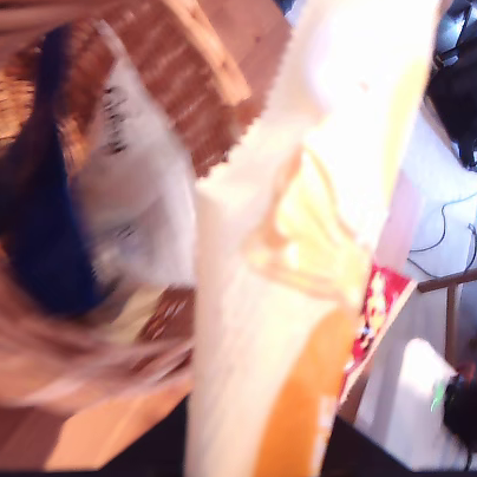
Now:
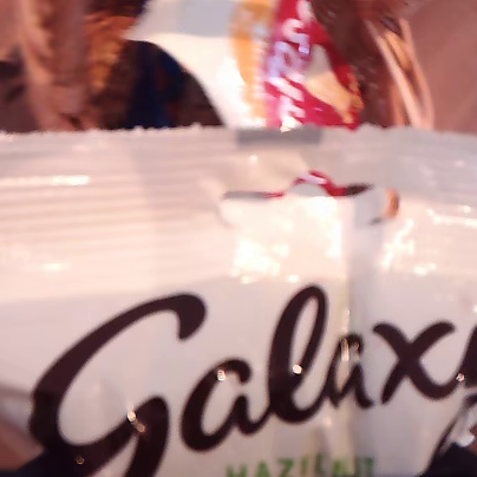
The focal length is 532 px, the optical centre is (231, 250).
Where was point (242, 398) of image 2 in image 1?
out of view
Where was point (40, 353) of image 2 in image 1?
out of view
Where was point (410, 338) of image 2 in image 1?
out of view
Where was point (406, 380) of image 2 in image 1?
out of view
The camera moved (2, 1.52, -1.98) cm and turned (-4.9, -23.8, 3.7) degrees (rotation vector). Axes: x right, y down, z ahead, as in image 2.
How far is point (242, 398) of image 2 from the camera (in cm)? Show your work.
Same point in image 1: out of view, so can't triangulate
Estimated depth ≈ 6.8 cm
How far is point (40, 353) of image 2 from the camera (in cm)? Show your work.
Same point in image 1: out of view, so can't triangulate
Estimated depth ≈ 6.5 cm
